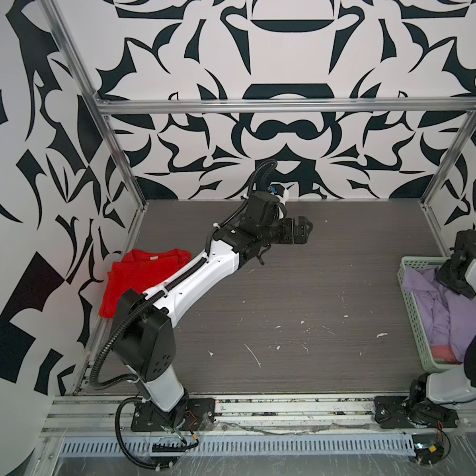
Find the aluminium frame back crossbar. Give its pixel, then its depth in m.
(107, 108), 0.953 m
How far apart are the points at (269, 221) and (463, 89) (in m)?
0.786
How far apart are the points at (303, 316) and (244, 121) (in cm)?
66.6
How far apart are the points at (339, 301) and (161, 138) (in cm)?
82.6
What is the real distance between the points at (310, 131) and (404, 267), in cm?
54.8
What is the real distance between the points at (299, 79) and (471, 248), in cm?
66.1
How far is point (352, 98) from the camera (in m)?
0.956
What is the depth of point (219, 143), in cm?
108.9
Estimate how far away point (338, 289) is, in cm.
97.6
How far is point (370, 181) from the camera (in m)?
1.218
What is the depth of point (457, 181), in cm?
108.7
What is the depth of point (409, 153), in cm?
112.0
